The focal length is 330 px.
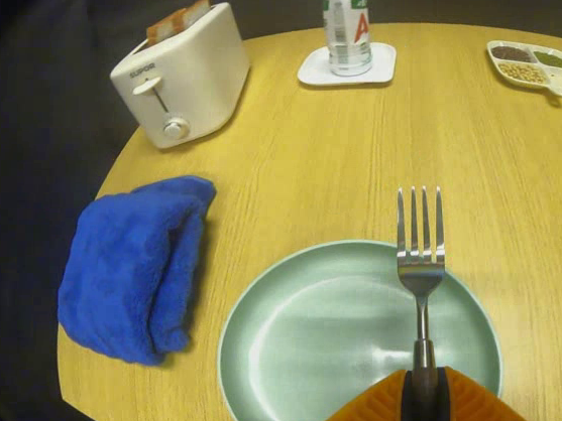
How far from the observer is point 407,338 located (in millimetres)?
203

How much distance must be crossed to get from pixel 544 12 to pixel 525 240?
55.8 centimetres

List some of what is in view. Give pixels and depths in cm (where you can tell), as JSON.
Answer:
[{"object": "metal fork", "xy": [420, 248]}, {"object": "folded blue towel", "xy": [133, 268]}, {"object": "white toaster", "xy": [182, 77], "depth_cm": 32.8}, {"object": "bottle", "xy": [346, 21], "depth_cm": 33.7}, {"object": "pale green round plate", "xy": [310, 343], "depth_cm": 22.7}, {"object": "divided snack tray", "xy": [539, 66], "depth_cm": 33.0}]

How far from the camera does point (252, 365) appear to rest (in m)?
0.227

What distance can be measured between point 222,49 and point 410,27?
1.261 ft

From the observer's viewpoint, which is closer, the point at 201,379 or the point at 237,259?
the point at 201,379

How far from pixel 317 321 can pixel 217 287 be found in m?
0.103

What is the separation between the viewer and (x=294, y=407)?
0.202 meters

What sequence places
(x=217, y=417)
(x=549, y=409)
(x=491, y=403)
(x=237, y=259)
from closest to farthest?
1. (x=491, y=403)
2. (x=549, y=409)
3. (x=217, y=417)
4. (x=237, y=259)

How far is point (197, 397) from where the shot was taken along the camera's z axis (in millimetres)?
232

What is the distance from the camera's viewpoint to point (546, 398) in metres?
0.138

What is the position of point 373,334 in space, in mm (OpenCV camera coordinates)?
(62, 104, 214)

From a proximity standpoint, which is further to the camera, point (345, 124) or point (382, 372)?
point (345, 124)

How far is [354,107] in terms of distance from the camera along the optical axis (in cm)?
38.1

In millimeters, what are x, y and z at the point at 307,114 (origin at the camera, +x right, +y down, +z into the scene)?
(24, -137, 396)

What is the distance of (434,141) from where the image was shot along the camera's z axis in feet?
1.029

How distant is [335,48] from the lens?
0.389m

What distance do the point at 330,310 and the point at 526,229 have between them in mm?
190
